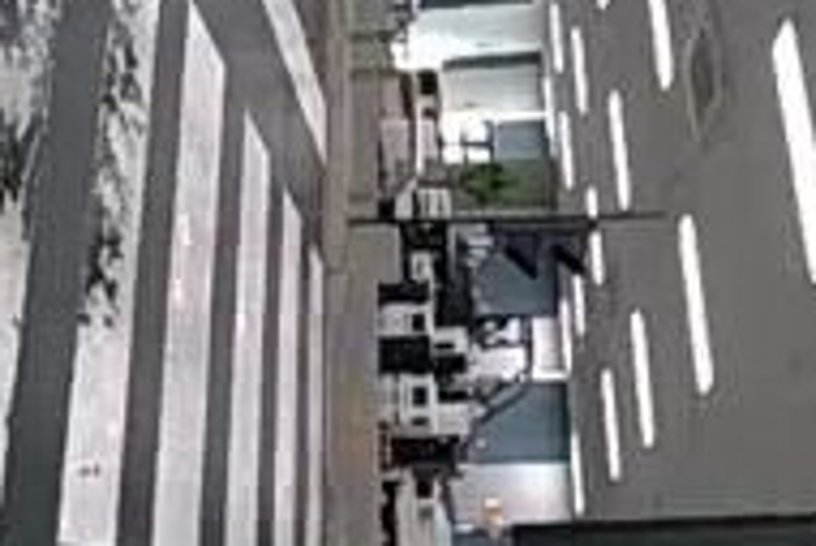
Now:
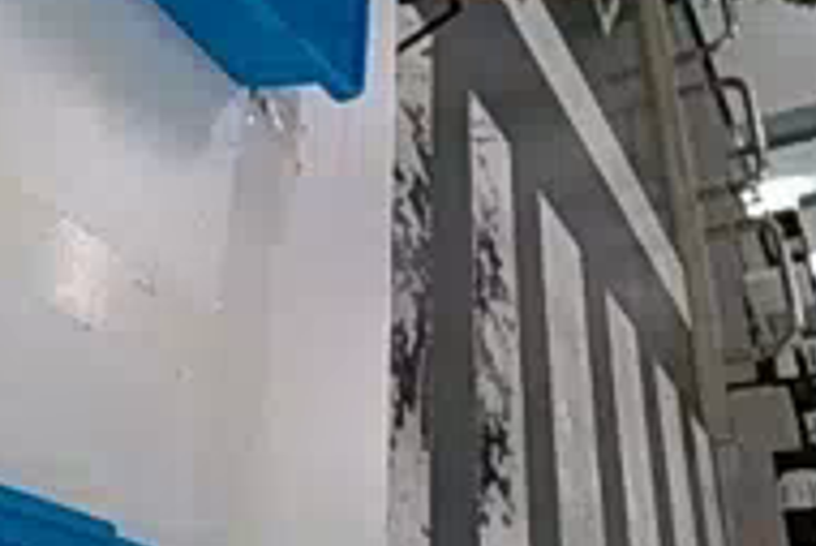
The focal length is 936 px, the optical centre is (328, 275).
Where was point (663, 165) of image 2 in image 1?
[323, 0]
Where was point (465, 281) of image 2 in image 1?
[94, 74]
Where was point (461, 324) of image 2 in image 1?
[84, 118]
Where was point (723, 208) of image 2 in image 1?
[371, 54]
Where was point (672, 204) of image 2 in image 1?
[325, 41]
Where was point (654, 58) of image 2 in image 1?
out of view
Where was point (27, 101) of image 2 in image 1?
out of view
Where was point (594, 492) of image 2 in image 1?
[205, 303]
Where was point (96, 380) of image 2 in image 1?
out of view
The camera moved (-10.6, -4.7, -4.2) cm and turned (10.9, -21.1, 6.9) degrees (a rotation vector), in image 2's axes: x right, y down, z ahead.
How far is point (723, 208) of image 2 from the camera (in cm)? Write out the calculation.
Match in image 1: (371, 54)
Lens distortion: small
Corrected for the turn = (371, 54) rotated by (-10.9, 21.1, -6.9) degrees = (714, 201)
Parallax in x = 714 − 723 = -9 px, too small to triangulate
Estimated depth ≈ 783.6 cm
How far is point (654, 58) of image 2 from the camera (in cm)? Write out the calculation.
Match in image 1: out of view, so can't triangulate
Estimated depth ≈ 793.6 cm
